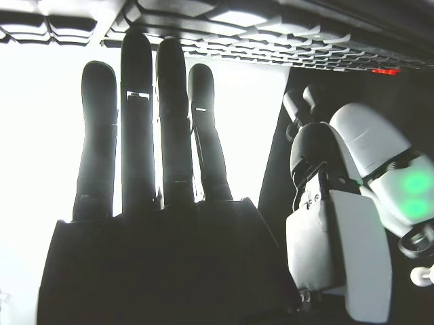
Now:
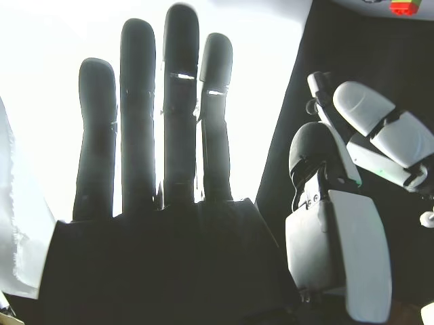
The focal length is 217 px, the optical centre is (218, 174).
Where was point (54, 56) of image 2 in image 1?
[24, 139]
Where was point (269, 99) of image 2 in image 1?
[254, 149]
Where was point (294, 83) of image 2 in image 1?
[281, 131]
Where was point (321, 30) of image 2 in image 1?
[307, 77]
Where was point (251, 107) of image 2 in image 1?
[235, 159]
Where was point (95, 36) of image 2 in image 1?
[62, 117]
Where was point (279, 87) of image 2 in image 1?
[264, 137]
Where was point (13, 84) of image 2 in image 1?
out of view
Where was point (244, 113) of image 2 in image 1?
[227, 166]
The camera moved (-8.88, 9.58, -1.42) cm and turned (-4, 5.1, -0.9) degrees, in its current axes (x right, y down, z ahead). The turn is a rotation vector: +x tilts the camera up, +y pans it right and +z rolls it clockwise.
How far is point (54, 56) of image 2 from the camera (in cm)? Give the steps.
Match in image 1: (24, 139)
Lens distortion: too large to triangulate
Estimated depth: about 30.9 cm
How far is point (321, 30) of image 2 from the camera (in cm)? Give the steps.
Match in image 1: (307, 77)
Lens distortion: too large to triangulate
Estimated depth: about 52.3 cm
